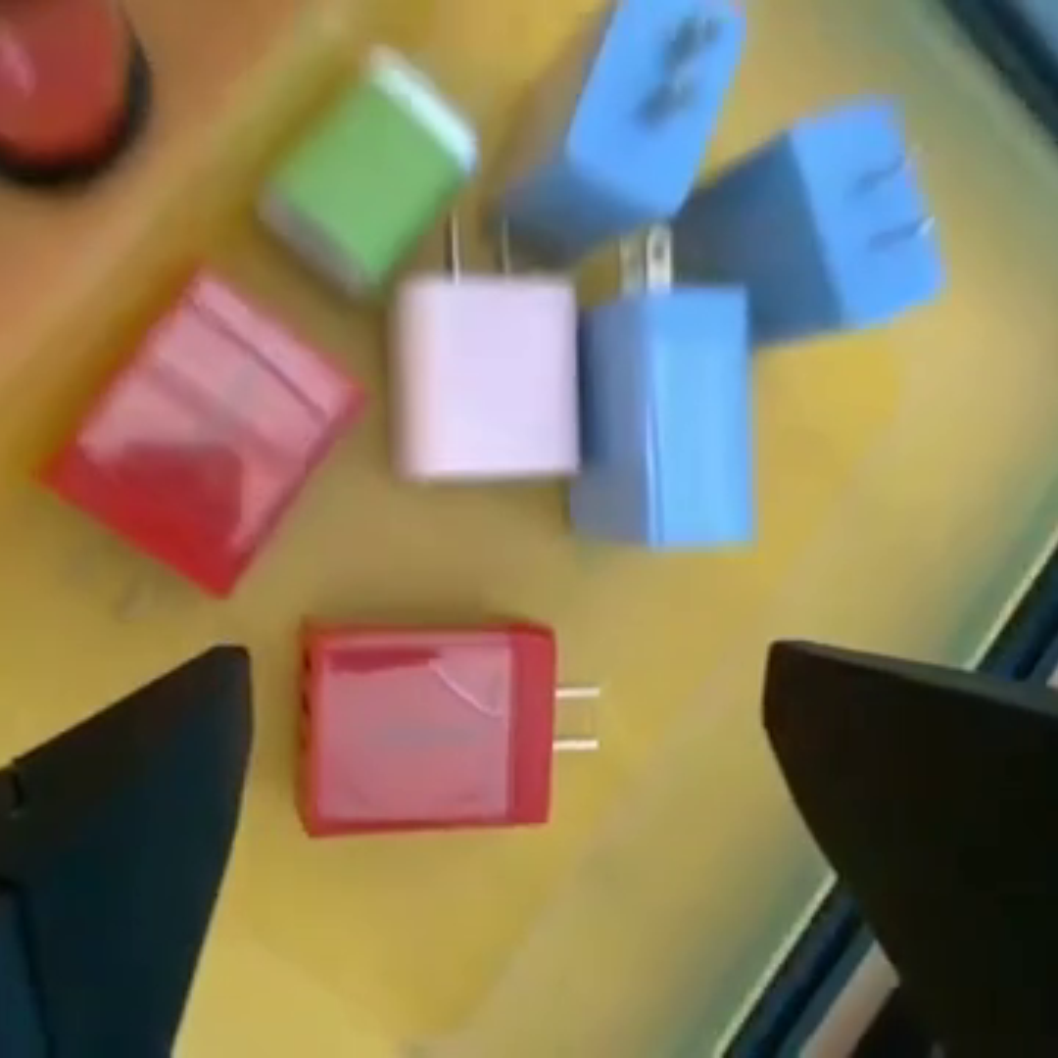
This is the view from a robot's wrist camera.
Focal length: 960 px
If the red block at x=421, y=724 were picked up and set down at the yellow tray at x=1024, y=383, which way would it have moved across the image: left or right?
right
Is the 0.03 m finger gap wide enough to fit the red block at x=421, y=724? Return a boolean.
false
For the yellow tray at x=1024, y=383 to reach the red block at x=421, y=724, which vertical direction in the image does it need to move?
down
